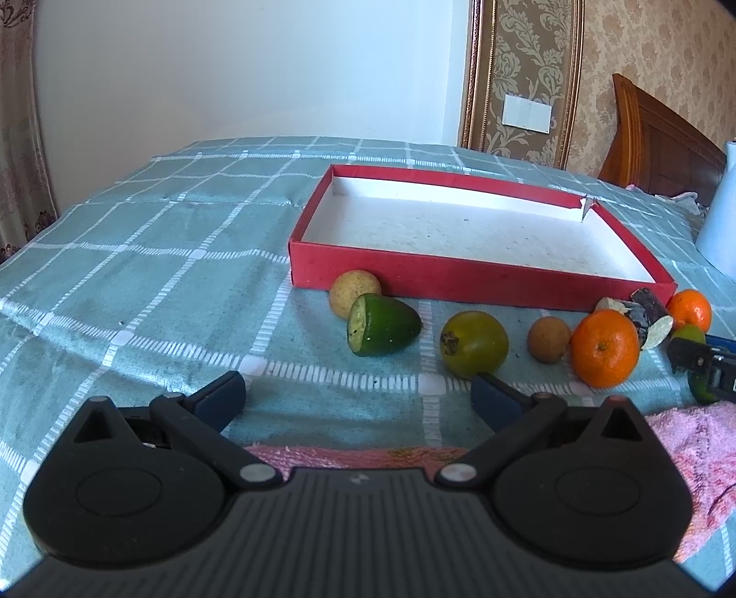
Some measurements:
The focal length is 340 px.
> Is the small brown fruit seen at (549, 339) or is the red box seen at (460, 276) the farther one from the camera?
red box
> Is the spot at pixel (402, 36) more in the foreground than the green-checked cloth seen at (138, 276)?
No.
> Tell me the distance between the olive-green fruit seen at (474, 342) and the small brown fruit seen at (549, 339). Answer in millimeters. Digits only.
51
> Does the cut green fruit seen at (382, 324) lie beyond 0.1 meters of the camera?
Yes.
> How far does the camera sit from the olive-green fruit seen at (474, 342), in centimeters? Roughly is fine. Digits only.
15
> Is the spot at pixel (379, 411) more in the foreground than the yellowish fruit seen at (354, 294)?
Yes.
